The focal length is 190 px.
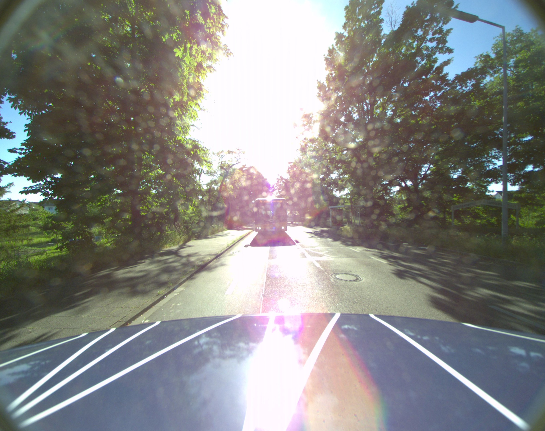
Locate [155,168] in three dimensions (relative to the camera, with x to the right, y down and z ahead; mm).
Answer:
(-3964, -1667, 6440)

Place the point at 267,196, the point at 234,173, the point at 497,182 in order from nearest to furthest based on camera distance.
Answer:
the point at 497,182, the point at 234,173, the point at 267,196

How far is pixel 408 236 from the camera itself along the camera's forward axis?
35.4 ft

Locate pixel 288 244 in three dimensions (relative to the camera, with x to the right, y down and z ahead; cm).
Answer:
(85, 153, 1112)

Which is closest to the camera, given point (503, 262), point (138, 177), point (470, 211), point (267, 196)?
point (503, 262)

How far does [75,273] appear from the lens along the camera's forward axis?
503cm

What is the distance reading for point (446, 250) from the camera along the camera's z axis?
26.0ft

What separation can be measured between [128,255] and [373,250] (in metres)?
10.2

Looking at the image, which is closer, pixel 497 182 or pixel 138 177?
pixel 138 177

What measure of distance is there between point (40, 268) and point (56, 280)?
83 centimetres

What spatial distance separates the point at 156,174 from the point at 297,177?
69.7 ft

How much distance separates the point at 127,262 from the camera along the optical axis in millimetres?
6463

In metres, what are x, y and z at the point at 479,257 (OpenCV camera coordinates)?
(7.03, 1.36, 6.53)

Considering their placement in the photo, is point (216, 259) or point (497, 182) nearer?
point (216, 259)

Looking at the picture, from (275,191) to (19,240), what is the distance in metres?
42.5

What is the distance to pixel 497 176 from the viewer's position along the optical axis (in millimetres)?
10630

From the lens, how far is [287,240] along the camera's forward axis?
41.0 feet

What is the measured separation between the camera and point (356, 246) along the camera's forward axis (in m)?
10.3

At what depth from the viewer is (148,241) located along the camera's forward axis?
385 inches

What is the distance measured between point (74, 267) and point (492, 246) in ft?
41.7

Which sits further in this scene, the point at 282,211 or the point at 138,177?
the point at 282,211

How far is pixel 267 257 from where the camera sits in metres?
7.72

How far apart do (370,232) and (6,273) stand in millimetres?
14442
